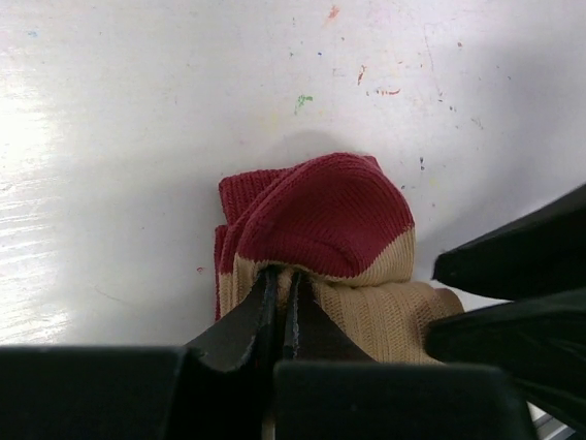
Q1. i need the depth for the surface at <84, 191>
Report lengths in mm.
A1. Approximately 135 mm.

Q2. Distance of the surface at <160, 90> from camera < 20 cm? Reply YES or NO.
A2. YES.

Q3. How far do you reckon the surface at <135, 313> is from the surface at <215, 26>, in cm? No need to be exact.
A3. Approximately 11 cm.

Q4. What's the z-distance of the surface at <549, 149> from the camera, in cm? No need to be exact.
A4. Approximately 24 cm.

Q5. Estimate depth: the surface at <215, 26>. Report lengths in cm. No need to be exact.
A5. Approximately 15 cm.

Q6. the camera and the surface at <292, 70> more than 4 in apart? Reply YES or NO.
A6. YES.

